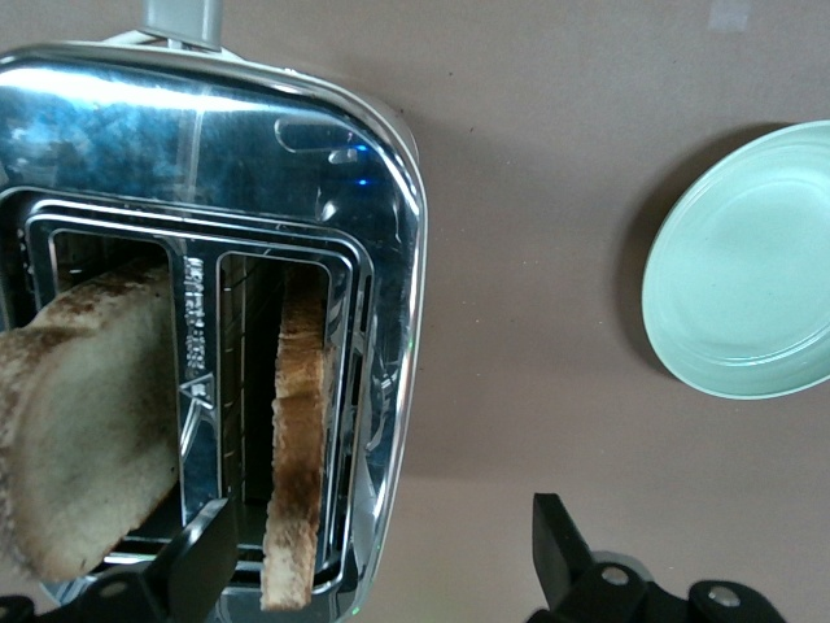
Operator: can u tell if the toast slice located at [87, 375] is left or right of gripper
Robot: That's left.
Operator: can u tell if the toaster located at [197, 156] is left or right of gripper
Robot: That's left.
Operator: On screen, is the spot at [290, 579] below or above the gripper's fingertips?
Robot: In the camera image, the spot at [290, 579] is below the gripper's fingertips.
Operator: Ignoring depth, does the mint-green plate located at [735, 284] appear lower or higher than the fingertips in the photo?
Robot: The mint-green plate located at [735, 284] is higher in the photo.
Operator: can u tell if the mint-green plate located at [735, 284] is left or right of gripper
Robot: That's right.
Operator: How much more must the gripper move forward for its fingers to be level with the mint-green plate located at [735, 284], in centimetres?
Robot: Roughly 20.4 centimetres ahead of the tips.
